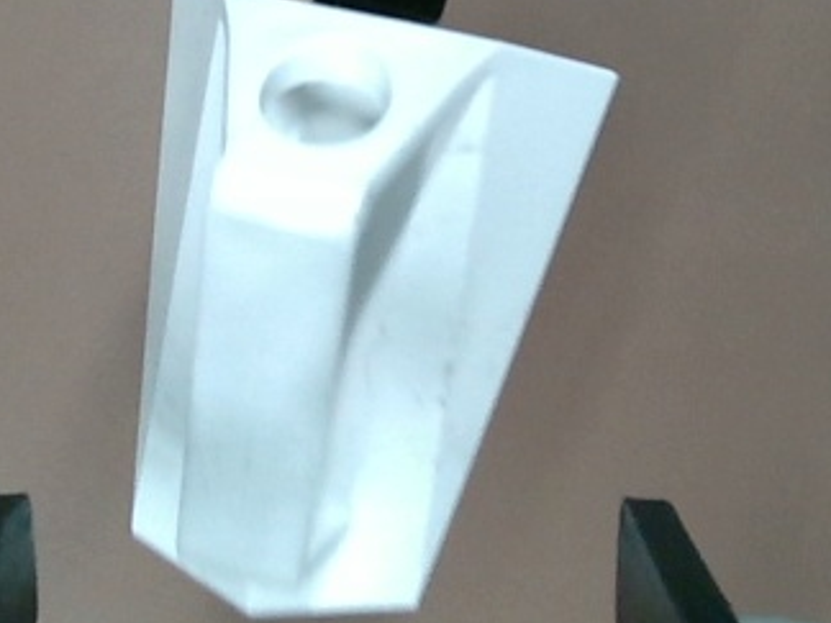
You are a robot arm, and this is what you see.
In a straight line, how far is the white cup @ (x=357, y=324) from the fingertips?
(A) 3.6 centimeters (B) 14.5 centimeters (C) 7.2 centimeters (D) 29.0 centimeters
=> C
